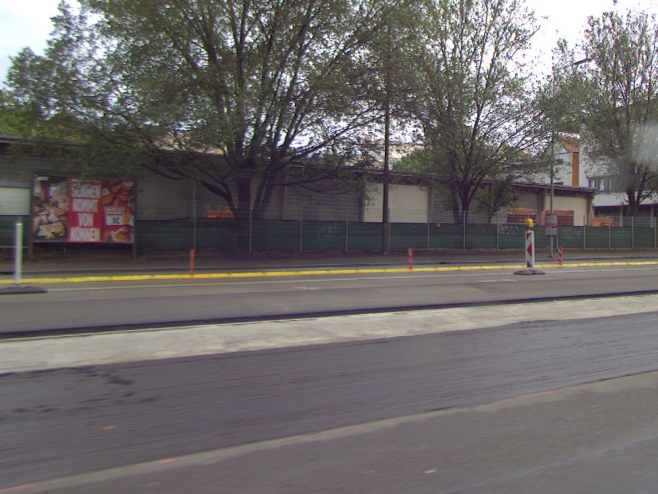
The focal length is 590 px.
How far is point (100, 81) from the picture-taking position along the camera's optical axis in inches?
876

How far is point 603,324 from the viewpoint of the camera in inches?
345

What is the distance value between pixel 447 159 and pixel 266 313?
2466 cm

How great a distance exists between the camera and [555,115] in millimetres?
34542

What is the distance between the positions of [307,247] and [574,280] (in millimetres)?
16539

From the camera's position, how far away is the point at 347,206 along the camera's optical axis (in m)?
42.1

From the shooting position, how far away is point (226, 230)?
27.1 metres

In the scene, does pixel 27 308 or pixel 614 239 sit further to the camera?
pixel 614 239

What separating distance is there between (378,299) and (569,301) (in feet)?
12.6

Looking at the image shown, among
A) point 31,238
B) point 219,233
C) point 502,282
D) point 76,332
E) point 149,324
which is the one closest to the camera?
point 76,332

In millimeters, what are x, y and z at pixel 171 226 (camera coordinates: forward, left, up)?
(26072, 6699, 858)

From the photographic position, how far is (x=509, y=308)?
1027cm

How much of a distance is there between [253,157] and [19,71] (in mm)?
11502

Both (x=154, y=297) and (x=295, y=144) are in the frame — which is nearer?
(x=154, y=297)

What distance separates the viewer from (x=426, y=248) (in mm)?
31772

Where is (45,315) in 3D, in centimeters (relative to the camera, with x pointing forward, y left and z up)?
(851, 386, -90)

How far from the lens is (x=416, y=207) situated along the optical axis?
44.8m

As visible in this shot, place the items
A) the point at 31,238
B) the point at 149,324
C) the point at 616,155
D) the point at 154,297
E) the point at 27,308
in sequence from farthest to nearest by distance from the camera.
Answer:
the point at 616,155
the point at 31,238
the point at 154,297
the point at 27,308
the point at 149,324

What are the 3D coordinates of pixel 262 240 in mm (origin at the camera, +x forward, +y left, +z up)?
(27786, 3041, 298)

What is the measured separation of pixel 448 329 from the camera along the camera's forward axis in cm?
832

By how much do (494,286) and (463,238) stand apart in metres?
21.4

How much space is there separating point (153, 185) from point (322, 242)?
12.7m

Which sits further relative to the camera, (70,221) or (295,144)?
(295,144)
